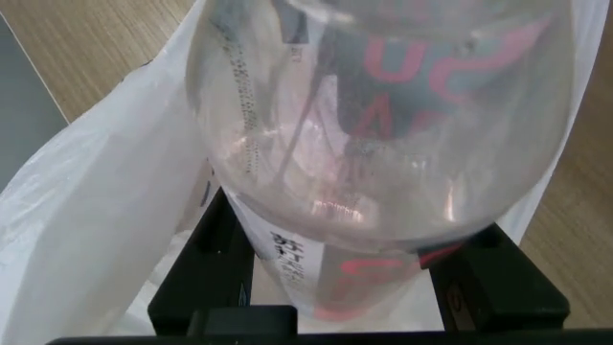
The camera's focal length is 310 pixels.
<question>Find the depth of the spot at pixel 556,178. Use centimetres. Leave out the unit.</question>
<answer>20.6</answer>
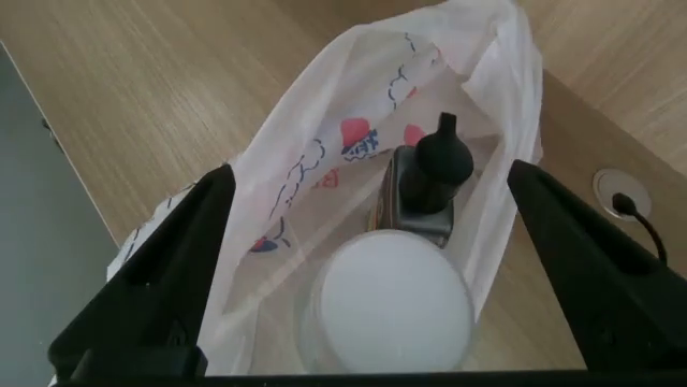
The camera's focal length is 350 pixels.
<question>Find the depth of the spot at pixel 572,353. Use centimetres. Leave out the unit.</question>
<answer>24.5</answer>
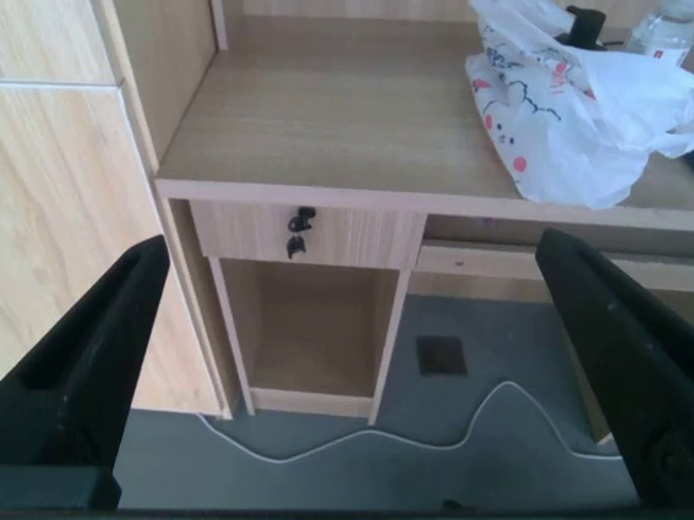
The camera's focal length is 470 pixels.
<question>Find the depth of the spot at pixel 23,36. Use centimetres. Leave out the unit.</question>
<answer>36.7</answer>
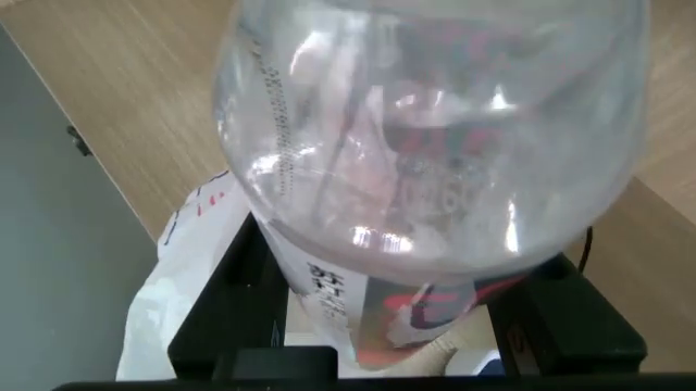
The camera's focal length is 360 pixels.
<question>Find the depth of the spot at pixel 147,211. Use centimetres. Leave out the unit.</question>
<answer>31.0</answer>
